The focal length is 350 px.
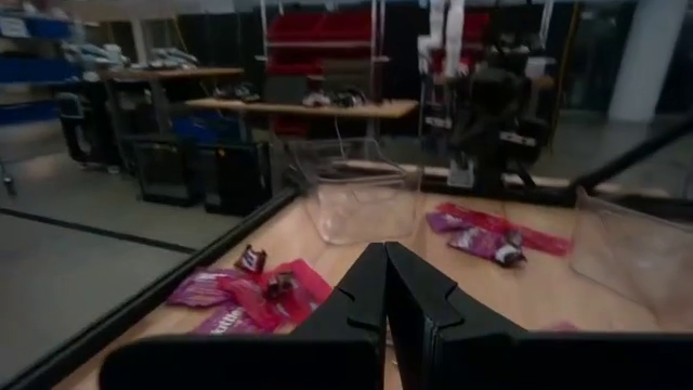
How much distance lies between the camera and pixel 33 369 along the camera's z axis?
0.290 metres

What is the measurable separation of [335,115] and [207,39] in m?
2.884

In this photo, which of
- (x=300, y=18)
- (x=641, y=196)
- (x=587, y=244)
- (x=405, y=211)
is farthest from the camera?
(x=300, y=18)

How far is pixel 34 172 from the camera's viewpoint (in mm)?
3448

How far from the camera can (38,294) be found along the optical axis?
5.583ft

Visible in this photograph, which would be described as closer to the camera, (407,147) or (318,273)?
(318,273)

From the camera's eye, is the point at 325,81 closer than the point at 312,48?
Yes

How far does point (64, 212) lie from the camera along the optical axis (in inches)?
103.05

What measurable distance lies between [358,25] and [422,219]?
319.8 cm

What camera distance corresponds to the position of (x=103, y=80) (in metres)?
3.123

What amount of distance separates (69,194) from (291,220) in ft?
10.712

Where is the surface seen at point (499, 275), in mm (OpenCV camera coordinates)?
(194, 100, 449)

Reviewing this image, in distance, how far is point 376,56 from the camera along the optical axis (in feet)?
10.988

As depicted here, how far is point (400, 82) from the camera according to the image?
11.232 ft

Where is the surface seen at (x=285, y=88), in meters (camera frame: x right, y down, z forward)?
(-0.482, -0.831, 2.651)

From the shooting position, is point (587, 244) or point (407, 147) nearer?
point (587, 244)

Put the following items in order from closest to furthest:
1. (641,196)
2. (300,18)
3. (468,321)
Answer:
(468,321) < (641,196) < (300,18)

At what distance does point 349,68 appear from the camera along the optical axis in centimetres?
304.2

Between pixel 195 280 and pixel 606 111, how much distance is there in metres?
5.591

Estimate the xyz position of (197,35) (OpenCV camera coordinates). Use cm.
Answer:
(-190.5, -204.9, 438.0)

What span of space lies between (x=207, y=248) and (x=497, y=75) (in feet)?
1.578

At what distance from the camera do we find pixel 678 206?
2.059 feet

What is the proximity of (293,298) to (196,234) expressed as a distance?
2.126 m
